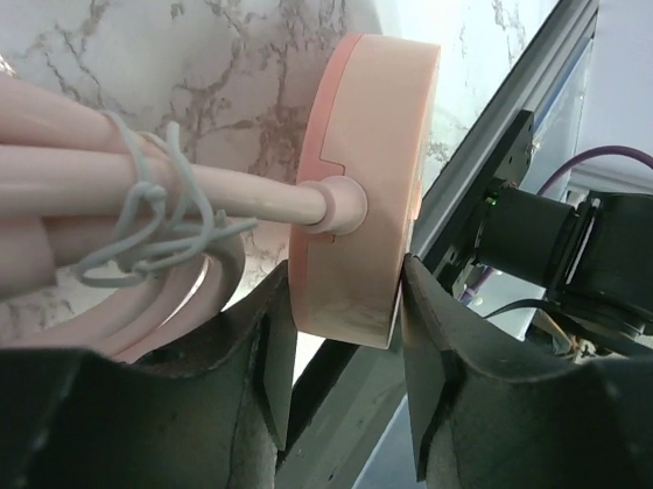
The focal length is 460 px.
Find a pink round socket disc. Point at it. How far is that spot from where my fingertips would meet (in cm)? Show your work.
Where the fingertips would meet: pixel (348, 268), depth: about 14.9 cm
Pink round socket disc: pixel (371, 175), depth: about 12.0 cm
Ahead = object depth - fingertip depth = 12.0 - 14.9 = -2.9 cm
Right of the fingertips: about 0.6 cm
Down from the fingertips: about -2.8 cm
Distance = sqrt(ahead^2 + right^2 + down^2) = sqrt((-2.9)^2 + 0.6^2 + (-2.8)^2) = 4.1 cm
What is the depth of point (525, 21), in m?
0.323
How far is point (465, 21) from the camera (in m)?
0.246
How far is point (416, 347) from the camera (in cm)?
10.4
